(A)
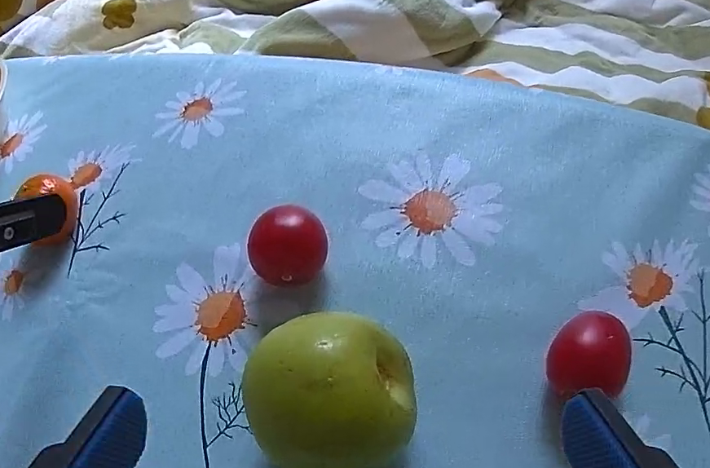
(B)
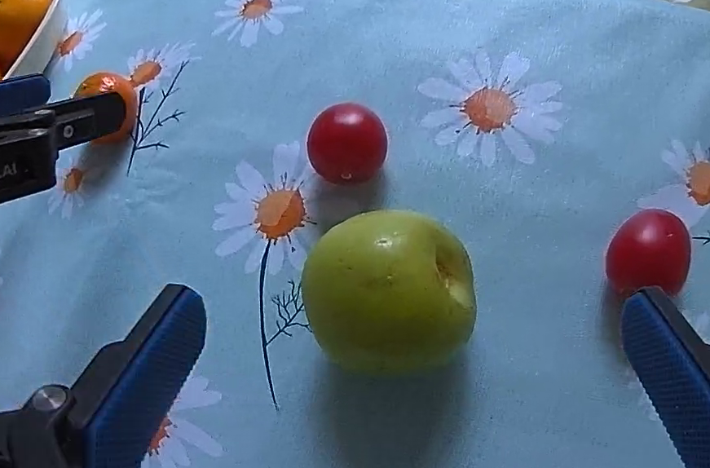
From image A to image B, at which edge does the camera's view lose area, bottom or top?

top

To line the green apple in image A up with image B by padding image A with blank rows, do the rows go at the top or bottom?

bottom

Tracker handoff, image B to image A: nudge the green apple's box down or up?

down

